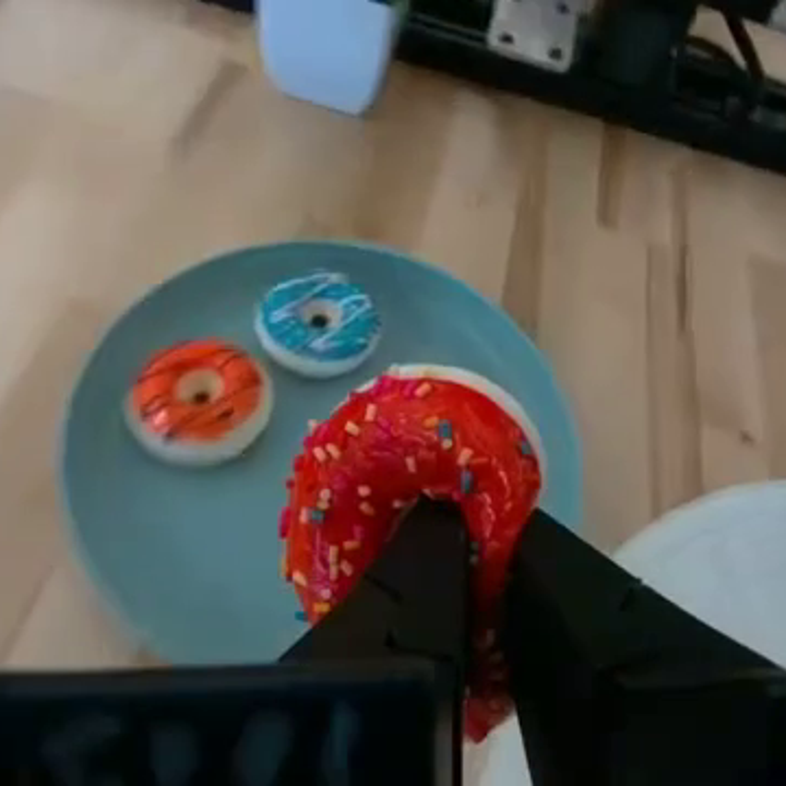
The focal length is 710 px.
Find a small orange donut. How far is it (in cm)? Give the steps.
Pixel: (201, 391)
Edges: (150, 451), (247, 354)
Span in pixels = √((247 − 150)² + (451 − 354)²) = 137 px
True span ≈ 5.1 cm
Distance from the camera = focal length × true span / span in pixels = 710 × 5.1 / 137 = 26.4 cm
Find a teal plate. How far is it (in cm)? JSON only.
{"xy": [171, 525], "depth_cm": 24.8}
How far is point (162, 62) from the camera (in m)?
0.39
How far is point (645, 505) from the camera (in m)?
0.30
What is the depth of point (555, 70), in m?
0.41
